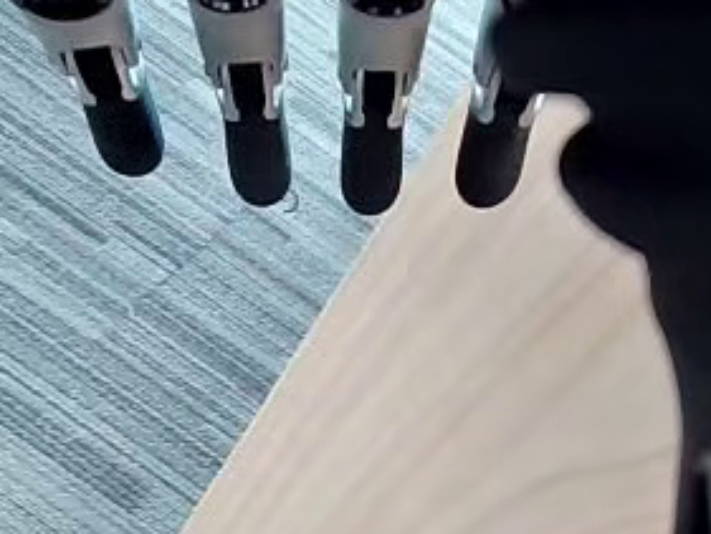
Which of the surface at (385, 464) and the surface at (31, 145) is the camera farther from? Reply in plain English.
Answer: The surface at (31, 145) is deeper.
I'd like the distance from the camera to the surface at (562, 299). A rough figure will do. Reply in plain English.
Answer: Looks like 19 cm.
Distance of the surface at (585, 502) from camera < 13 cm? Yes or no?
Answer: no
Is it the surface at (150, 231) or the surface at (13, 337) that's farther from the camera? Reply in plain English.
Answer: The surface at (150, 231) is more distant.
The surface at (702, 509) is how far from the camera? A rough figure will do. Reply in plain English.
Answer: The surface at (702, 509) sits about 7 cm away.
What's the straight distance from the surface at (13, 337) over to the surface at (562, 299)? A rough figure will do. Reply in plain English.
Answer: About 60 cm apart.
